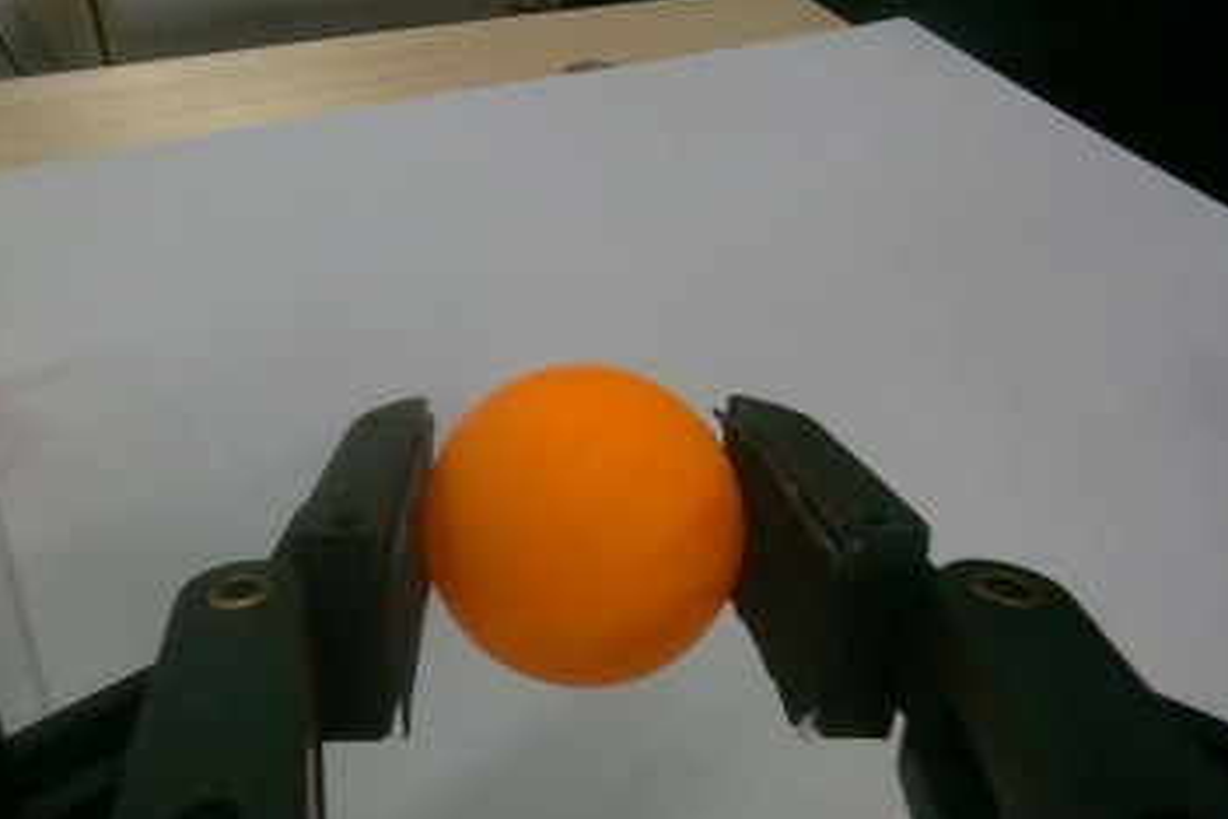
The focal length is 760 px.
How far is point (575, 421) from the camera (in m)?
0.075
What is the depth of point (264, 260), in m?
0.270
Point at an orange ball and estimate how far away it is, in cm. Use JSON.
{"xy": [582, 523], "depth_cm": 7.3}
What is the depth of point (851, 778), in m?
0.189
